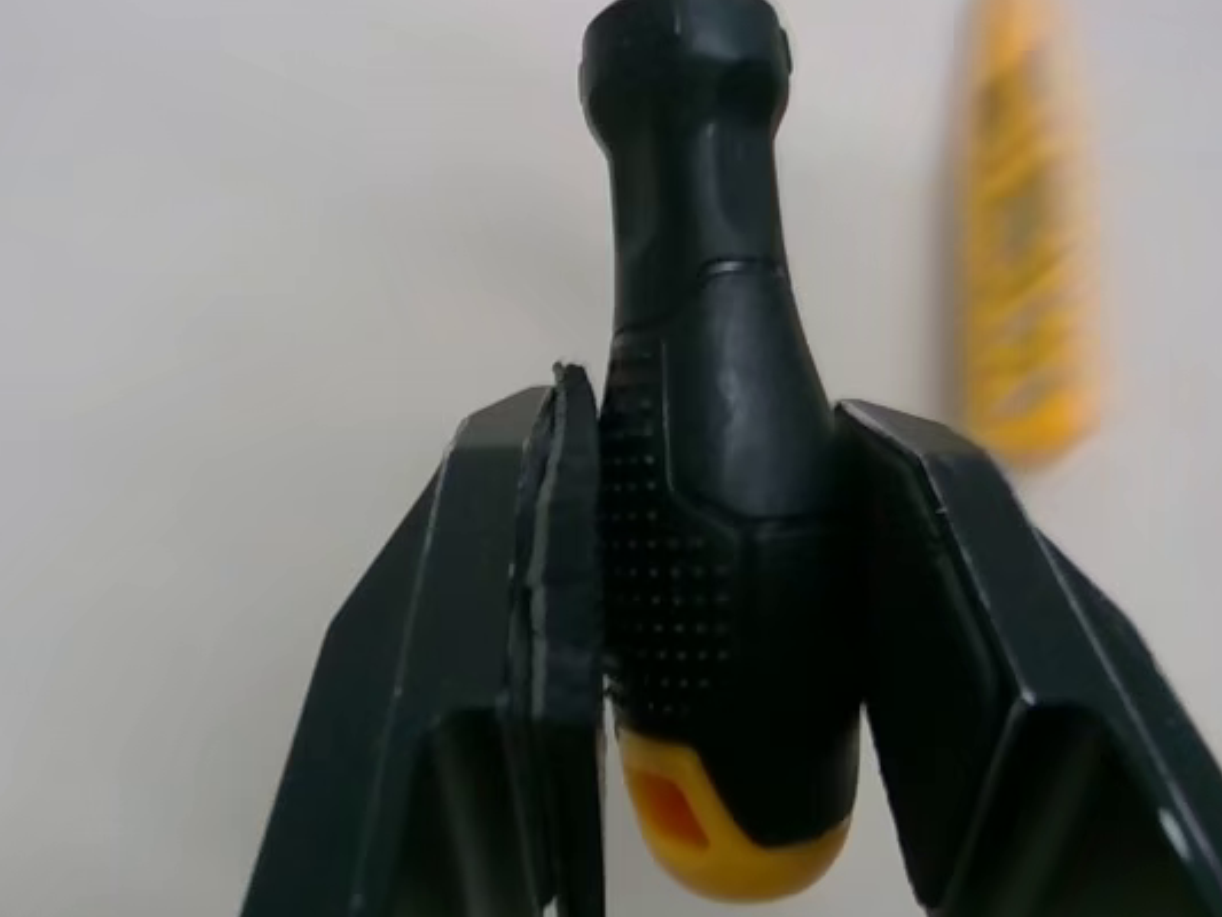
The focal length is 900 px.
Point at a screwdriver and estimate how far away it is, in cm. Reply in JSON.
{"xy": [734, 688], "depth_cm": 7.5}
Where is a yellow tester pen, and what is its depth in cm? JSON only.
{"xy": [1009, 53], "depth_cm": 18.0}
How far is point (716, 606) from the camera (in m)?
0.075
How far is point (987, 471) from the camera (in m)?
0.068
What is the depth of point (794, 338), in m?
0.082
